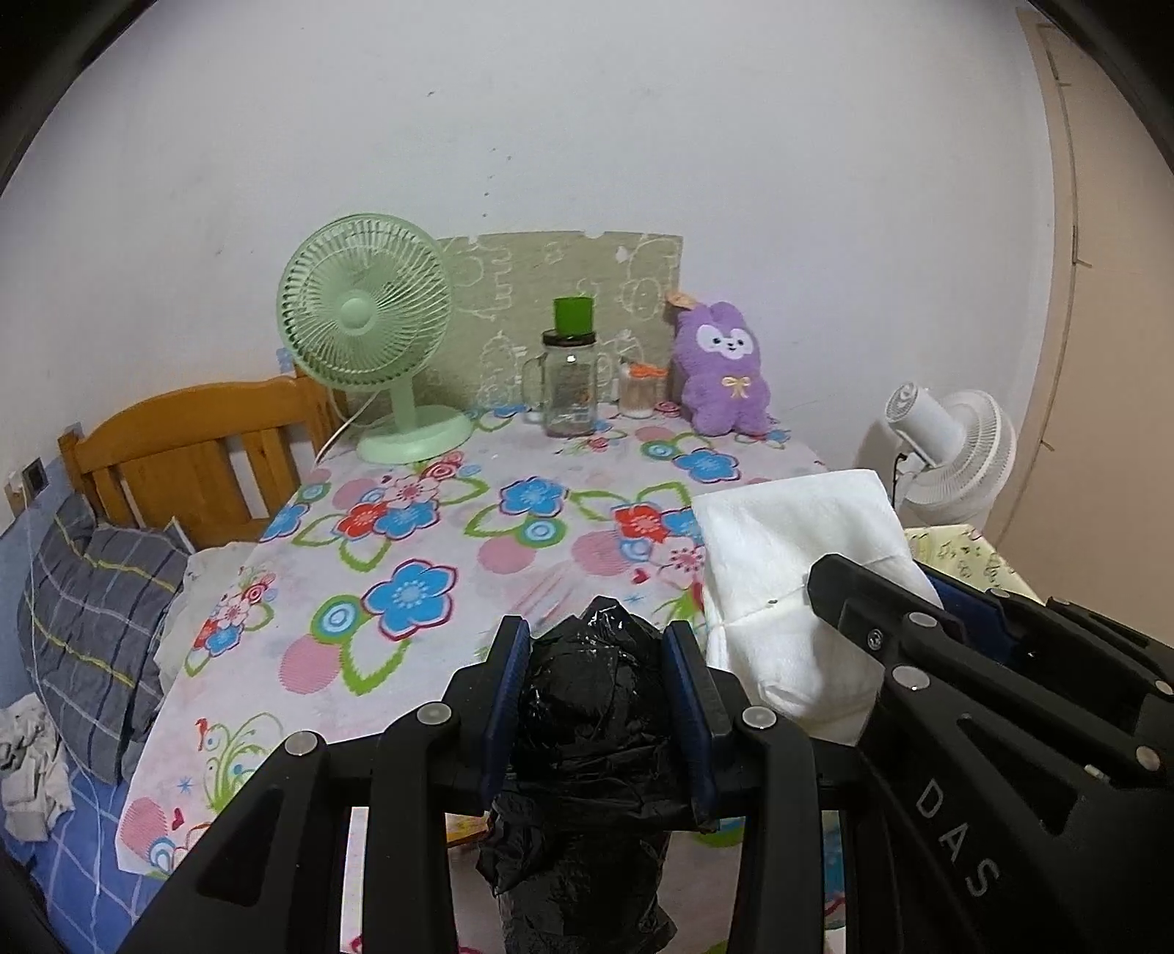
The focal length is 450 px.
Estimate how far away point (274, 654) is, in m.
0.284
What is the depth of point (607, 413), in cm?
68.9
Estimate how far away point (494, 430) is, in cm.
63.4
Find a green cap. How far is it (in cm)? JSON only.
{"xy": [572, 317], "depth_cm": 53.3}
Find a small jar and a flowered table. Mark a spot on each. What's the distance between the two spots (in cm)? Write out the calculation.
Small jar: at (639, 386), depth ≈ 64.1 cm
Flowered table: at (441, 529), depth ≈ 43.3 cm
Offset in the image plane ≈ 29.8 cm
Depth offset = 64.1 − 43.3 = 20.8 cm
Distance = √(offset in the image plane² + depth offset²) = √(29.8² + 20.8²) = 36.3 cm
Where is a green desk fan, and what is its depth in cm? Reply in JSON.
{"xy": [367, 323], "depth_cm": 41.3}
